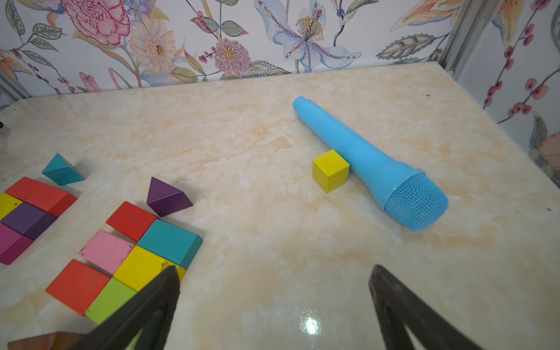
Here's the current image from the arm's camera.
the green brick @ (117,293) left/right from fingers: Left: 5.7 in.
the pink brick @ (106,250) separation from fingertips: 8.5 in.
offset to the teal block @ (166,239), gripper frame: Left: 4.5 in / down: 2.7 in / forward: 3.5 in.
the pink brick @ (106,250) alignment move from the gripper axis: Left: 7.1 in / down: 3.1 in.
